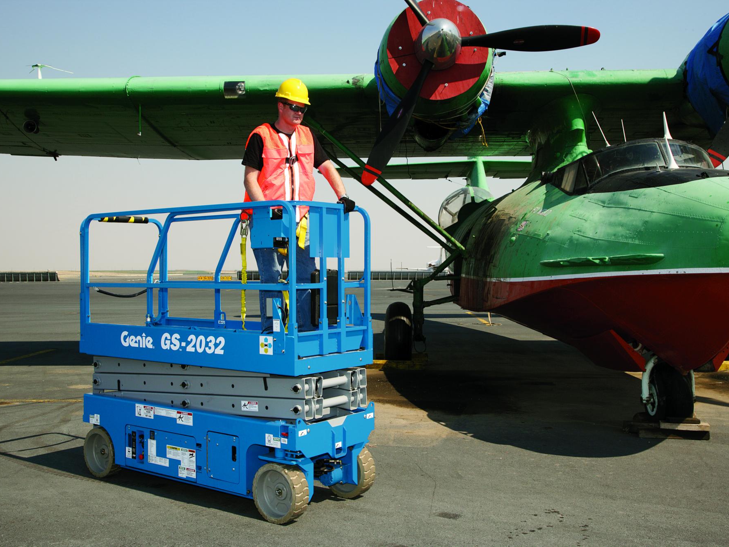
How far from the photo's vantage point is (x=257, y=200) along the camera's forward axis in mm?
4838

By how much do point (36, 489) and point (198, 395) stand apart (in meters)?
1.39

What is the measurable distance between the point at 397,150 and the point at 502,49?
4.82 metres

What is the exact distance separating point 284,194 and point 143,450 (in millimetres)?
2217

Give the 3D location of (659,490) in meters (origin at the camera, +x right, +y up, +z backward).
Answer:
(2.19, -1.62, -4.81)

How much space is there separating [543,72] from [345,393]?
750 centimetres

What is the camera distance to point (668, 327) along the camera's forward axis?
18.9 ft

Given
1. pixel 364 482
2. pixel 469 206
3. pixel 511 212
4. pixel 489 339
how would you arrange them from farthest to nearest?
1. pixel 489 339
2. pixel 469 206
3. pixel 511 212
4. pixel 364 482

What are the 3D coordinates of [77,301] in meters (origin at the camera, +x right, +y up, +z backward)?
(-13.78, -1.36, -30.60)

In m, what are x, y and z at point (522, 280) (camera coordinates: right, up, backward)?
(1.76, -0.08, -7.16)

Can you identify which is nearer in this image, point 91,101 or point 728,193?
point 728,193

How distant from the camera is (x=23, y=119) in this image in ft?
37.6

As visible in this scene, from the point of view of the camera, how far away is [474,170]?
16.0 meters

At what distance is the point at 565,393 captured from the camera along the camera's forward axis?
881 centimetres

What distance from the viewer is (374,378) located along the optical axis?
9817mm

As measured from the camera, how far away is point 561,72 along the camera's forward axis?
1016cm

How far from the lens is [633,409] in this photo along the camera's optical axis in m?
7.82

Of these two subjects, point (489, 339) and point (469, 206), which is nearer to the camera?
point (469, 206)

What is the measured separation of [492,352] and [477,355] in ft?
2.35

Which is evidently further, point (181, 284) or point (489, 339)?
point (489, 339)

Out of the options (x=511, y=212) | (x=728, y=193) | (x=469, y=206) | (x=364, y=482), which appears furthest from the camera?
(x=469, y=206)

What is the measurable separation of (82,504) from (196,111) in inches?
322

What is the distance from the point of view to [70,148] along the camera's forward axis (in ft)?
44.0
